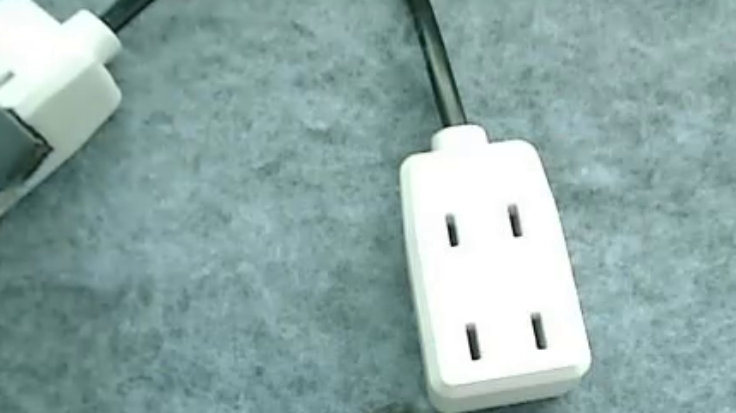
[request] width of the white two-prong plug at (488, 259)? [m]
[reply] 0.029 meters.
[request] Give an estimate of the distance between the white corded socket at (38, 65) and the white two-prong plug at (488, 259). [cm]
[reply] 9.8 centimeters.
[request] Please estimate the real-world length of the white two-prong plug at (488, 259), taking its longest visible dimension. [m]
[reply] 0.057 meters.
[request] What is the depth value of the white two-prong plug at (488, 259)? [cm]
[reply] 14.3 centimeters.
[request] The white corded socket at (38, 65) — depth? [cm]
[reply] 15.5 centimeters.
